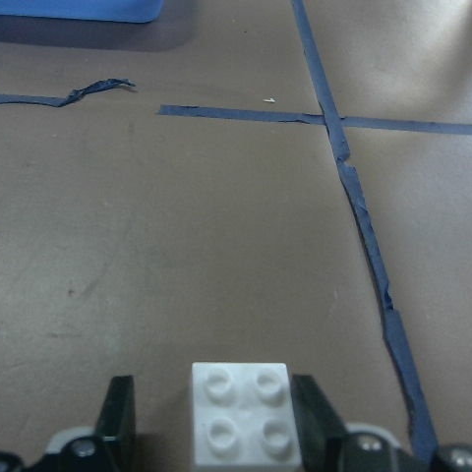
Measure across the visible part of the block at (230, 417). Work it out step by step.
Actual size: about 3.1 cm
Edges: (193, 417), (293, 417)
Size in pixels = 293 - 193 = 100 px
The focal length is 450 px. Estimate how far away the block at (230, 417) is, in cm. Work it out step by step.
Depth = focal length * actual size / size in pixels = 450 * 3.1 / 100 = 13.9 cm
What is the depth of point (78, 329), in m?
0.180
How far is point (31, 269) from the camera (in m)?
0.197
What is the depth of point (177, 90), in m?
0.291
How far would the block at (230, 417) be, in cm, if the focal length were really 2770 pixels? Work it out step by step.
Depth = focal length * actual size / size in pixels = 2770 * 3.1 / 100 = 85.9 cm
